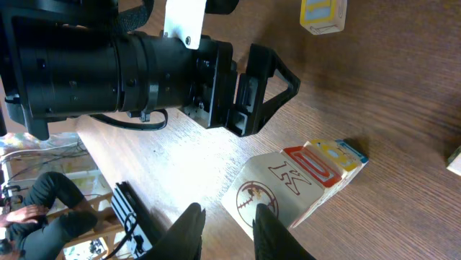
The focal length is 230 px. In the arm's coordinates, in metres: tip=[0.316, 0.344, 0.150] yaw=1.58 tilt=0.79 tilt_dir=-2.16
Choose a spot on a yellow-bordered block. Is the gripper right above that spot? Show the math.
Yellow-bordered block: at (322, 19)
Going straight down, the gripper lands at: (339, 164)
Error right in the picture ≈ -0.007 m
Error up in the picture ≈ 0.127 m
Picture right, in the arm's axes = (cos(yaw), sin(yaw)) = (cos(1.58), sin(1.58)) = (-0.009, 1.000)
Picture up, in the arm's axes = (-sin(yaw), cos(yaw)) = (-1.000, -0.009)
Move = error right * picture right + error up * picture up = -0.007 * (-0.009, 1.000) + 0.127 * (-1.000, -0.009) = (-0.127, -0.008) m
Goal = tip + move = (0.316, 0.344) + (-0.127, -0.008) = (0.189, 0.336) m
Length of the move = sqrt((-0.127)^2 + (-0.008)^2) = 0.127 m
Lined up (within 0.02 m)? 0.127 >= 0.02, so no
